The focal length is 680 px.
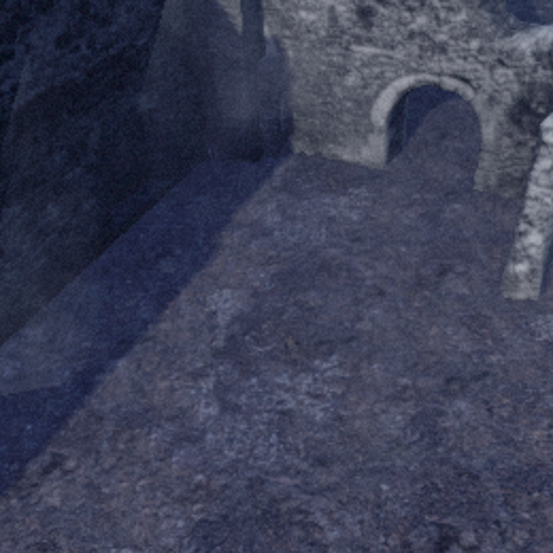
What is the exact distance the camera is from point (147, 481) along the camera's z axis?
5.94 metres

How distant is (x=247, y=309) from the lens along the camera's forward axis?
7.70 metres

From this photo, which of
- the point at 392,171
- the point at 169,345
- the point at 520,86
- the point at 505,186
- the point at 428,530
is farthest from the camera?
the point at 392,171

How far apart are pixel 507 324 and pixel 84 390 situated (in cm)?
431

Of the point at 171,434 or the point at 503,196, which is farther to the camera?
the point at 503,196

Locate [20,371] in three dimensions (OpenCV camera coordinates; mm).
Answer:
(-2800, 1023, 7069)

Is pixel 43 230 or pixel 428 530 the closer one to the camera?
pixel 428 530

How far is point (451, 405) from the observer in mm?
6531

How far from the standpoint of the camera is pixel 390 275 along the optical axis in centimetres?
805

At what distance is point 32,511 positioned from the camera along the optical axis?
5.71 meters

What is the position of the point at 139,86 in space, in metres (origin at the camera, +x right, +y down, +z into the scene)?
(-1.82, -2.49, 8.59)

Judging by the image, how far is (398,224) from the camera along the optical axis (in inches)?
348

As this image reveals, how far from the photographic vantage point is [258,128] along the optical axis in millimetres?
10208

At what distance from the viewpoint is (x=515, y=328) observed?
7279mm

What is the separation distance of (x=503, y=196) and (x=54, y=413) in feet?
20.1

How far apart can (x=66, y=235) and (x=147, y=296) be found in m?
1.26

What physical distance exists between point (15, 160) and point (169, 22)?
3215 millimetres

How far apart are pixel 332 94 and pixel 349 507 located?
592 centimetres

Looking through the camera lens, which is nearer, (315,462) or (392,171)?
(315,462)

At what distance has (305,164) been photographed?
1024 centimetres

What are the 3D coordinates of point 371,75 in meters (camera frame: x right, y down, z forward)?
(1.17, -2.68, 9.23)

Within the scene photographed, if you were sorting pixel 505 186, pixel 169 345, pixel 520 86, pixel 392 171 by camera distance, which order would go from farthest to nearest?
pixel 392 171
pixel 505 186
pixel 520 86
pixel 169 345

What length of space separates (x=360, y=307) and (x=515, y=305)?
5.02 feet
